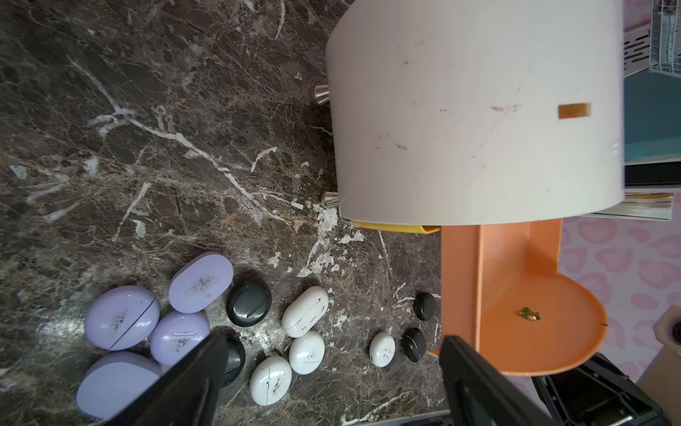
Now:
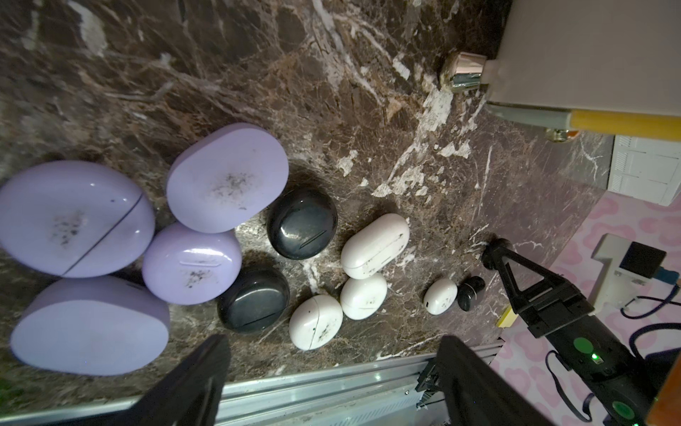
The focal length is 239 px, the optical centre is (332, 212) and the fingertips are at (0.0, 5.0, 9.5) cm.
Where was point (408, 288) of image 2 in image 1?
[351, 346]
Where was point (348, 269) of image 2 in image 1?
[286, 331]
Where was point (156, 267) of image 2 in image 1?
[158, 339]
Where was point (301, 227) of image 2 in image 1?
[246, 303]
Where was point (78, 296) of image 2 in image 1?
[116, 360]
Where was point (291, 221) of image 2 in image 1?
[239, 300]
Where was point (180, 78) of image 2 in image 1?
[177, 238]
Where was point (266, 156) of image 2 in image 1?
[219, 266]
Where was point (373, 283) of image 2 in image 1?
[310, 340]
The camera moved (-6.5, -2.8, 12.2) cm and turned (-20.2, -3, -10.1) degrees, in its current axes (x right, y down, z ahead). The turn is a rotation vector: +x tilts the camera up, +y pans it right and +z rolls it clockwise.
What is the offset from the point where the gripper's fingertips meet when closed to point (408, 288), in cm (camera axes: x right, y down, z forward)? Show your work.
In image 1: (351, 346)
Lens distortion: small
Without the rotation = (351, 346) rotated by (20.2, 3, 10.1) degrees = (347, 253)
Disparity in x = 347 − 408 = -61 px
Pixels from centre = 347 − 332 = 15 px
Depth = (focal length × move right − pixels from centre × move ahead) ÷ disparity = (239 × (-6.5) − 15 × 12.2) ÷ (-61) = (-1553.5 − 183) ÷ (-61) = -1736.5 ÷ (-61) = 28.5 cm
Right of the camera ≈ 9.1 cm
Down from the camera ≈ 8.5 cm
Offset = (right, down, depth) − fingertips = (9.1, 8.5, 28.5) − (0.0, 5.0, 9.5) = (9.1, 3.5, 19.0) cm
Between the fingers? no
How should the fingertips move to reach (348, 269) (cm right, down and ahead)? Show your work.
In image 1: (286, 331)
Lens distortion: small
Without the rotation = (286, 331) rotated by (20.2, 3, 10.1) degrees = (292, 230)
Disparity in x = 292 − 348 = -56 px
Pixels from centre = 292 − 332 = -40 px
Depth = (focal length × move right − pixels from centre × move ahead) ÷ disparity = (239 × (-6.5) − (-40) × 12.2) ÷ (-56) = (-1553.5 − (-488)) ÷ (-56) = -1065.5 ÷ (-56) = 19.0 cm
Right of the camera ≈ 1.2 cm
Down from the camera ≈ 4.3 cm
Offset = (right, down, depth) − fingertips = (1.2, 4.3, 19.0) − (0.0, 5.0, 9.5) = (1.2, -0.7, 9.5) cm
Between the fingers? no
